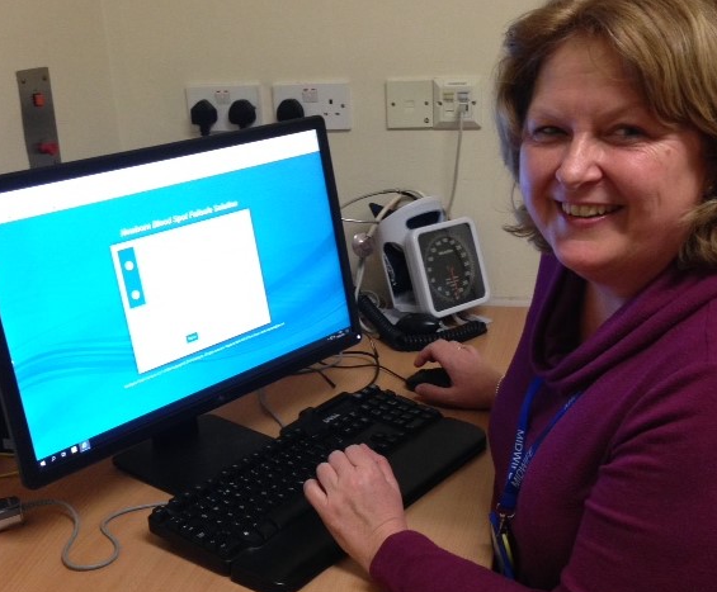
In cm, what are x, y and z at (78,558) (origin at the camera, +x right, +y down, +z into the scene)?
(-33, 31, 107)

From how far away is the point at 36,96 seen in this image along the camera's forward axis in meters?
1.63

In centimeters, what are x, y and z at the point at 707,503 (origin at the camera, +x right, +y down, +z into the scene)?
(30, 18, 80)

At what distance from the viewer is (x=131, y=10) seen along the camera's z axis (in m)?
1.83

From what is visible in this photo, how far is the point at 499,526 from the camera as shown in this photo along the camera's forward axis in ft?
3.48

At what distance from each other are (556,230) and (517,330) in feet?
2.36

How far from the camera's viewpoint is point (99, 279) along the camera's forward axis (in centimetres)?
110

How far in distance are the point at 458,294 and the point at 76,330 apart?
85 centimetres

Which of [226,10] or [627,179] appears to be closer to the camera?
[627,179]

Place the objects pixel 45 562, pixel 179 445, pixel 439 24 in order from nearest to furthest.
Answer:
1. pixel 45 562
2. pixel 179 445
3. pixel 439 24

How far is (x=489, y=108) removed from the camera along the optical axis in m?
1.75

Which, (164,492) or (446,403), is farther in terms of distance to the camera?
(446,403)

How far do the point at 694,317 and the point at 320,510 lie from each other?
0.47 meters

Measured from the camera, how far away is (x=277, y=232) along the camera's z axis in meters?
1.32

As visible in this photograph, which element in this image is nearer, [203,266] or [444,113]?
[203,266]

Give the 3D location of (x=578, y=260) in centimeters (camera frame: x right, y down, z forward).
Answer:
(24, -4, 100)

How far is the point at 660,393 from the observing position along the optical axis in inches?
33.6

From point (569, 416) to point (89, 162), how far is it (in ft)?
2.04

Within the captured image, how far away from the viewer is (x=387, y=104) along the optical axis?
1780mm

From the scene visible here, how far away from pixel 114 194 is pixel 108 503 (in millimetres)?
400

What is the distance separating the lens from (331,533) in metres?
1.06

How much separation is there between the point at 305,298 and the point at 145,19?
2.62ft

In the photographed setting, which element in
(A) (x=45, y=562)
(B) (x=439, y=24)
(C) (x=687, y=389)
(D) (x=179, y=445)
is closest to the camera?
(C) (x=687, y=389)
